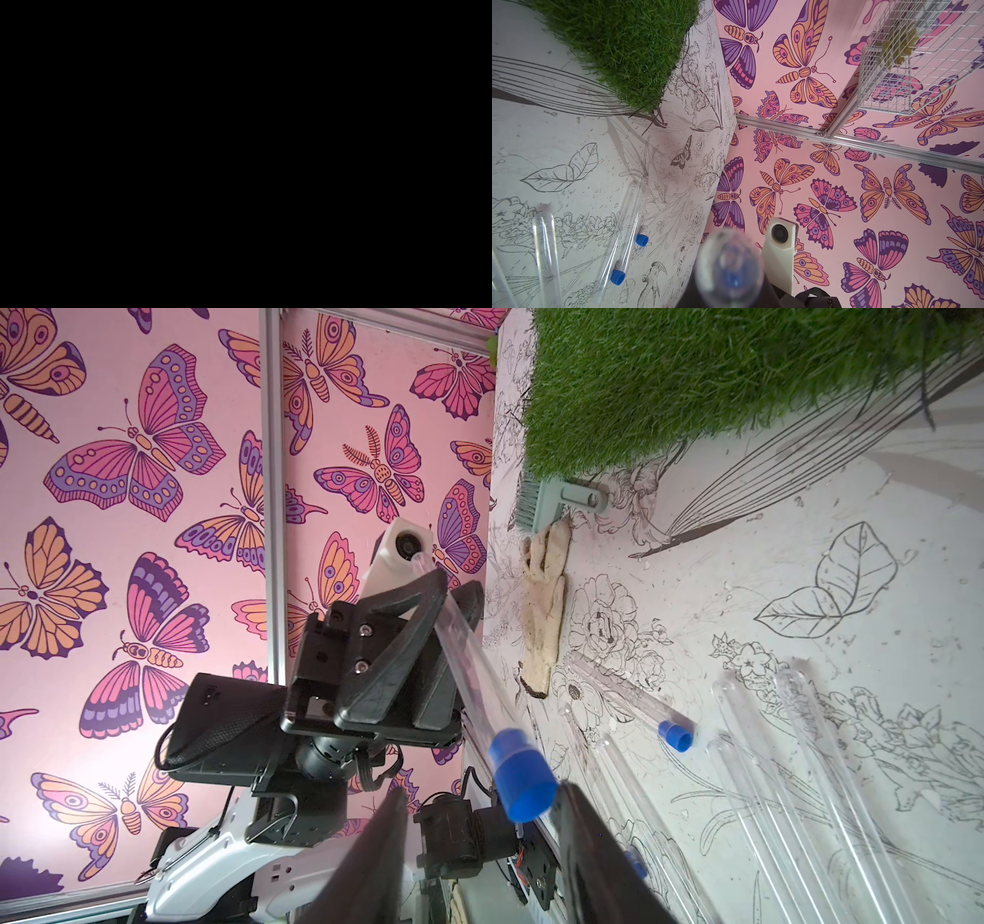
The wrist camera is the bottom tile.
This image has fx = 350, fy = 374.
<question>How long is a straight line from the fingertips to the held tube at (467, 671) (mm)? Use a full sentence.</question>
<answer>The held tube at (467, 671) sits 46mm from the gripper's fingertips.</answer>
